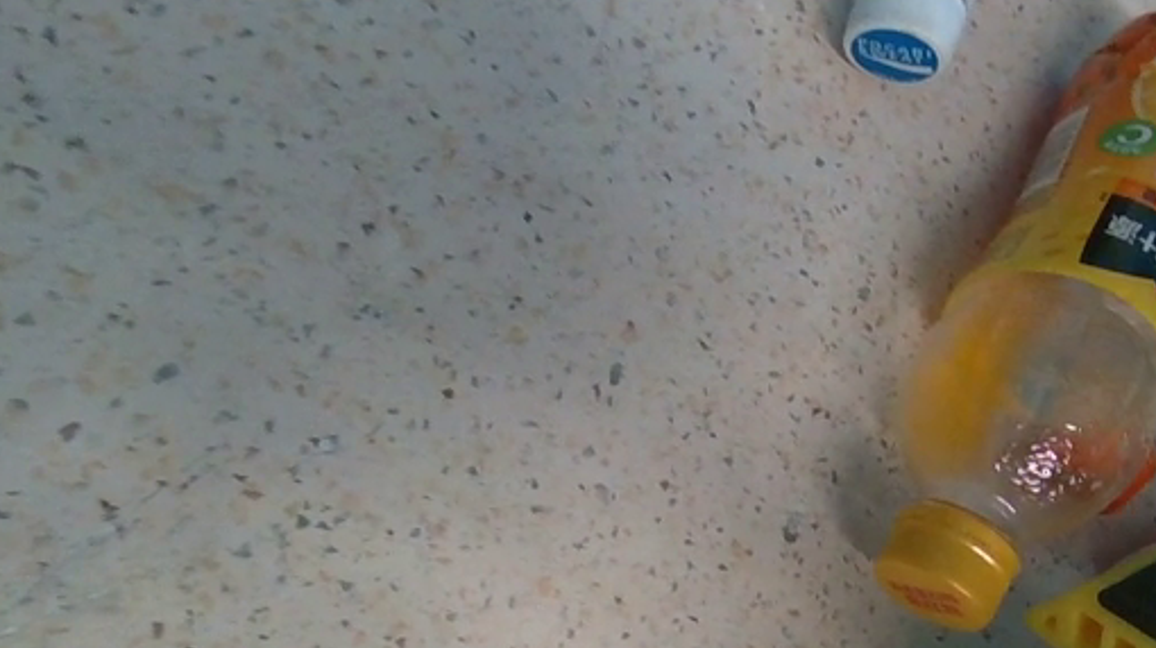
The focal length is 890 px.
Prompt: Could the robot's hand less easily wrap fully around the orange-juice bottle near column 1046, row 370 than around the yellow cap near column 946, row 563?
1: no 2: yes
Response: 2

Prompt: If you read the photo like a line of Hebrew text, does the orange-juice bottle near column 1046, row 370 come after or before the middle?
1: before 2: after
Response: 1

